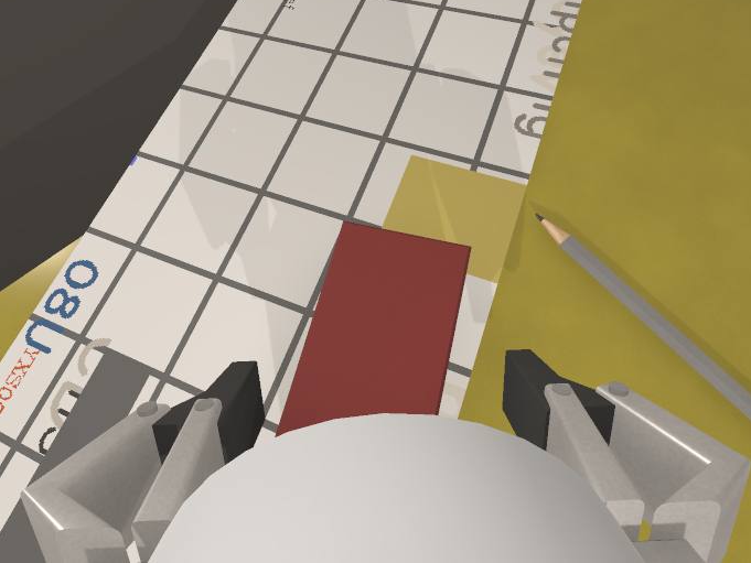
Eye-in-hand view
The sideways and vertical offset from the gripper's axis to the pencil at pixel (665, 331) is 4.4 inches to the right and 0.4 inches up.
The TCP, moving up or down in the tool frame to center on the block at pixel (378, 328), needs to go 1.0 inches up.
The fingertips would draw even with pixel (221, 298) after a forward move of 2.0 inches.
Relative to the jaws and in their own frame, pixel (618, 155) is 4.6 inches to the right, 3.1 inches up and 2.9 inches forward.
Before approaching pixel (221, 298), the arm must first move 2.9 inches to the left and 0.5 inches up.
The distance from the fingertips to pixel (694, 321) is 5.2 inches.
